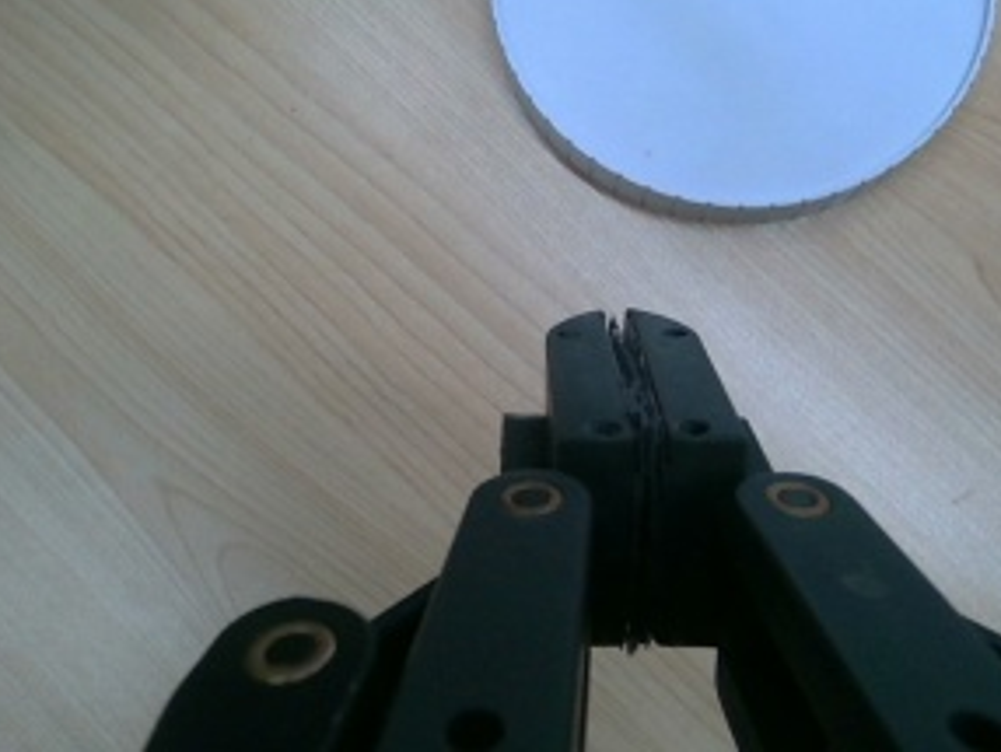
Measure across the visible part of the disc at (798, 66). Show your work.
Physical size ≈ 15.3 cm
Opposite edges: (512, 66), (978, 66)
Size in pixels = 978 − 512 = 466 px
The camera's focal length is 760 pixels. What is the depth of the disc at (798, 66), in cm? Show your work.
Distance from the camera = focal length × physical size ÷ size in pixels = 760 × 15.3 ÷ 466 = 25.0 cm
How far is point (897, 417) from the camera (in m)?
0.244
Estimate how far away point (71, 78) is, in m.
0.275
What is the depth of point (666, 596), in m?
0.081
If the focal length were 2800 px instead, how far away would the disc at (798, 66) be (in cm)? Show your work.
Distance from the camera = focal length × physical size ÷ size in pixels = 2800 × 15.3 ÷ 466 = 91.9 cm
